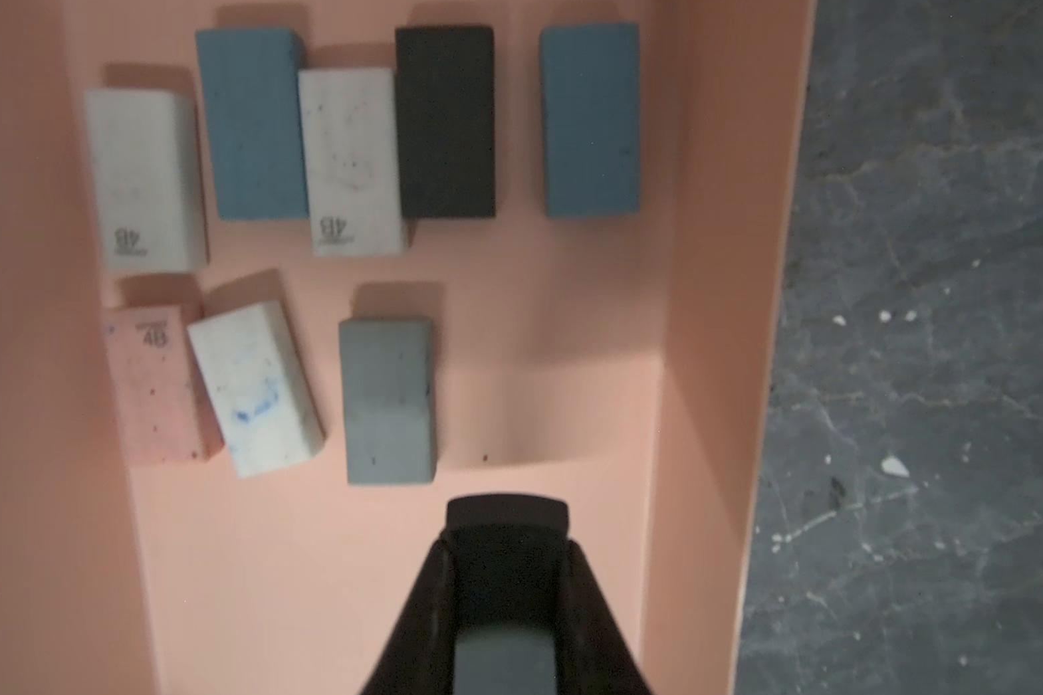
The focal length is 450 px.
<question>the eight eraser, width
Answer in cm.</question>
<answer>About 2.4 cm.</answer>
<question>Distance from camera: which is greater, the storage box or the eight eraser?</question>
<answer>The storage box.</answer>
<question>The storage box @ (310, 563) to the eight eraser @ (255, 129), how far (cm)?</question>
<answer>About 12.7 cm.</answer>
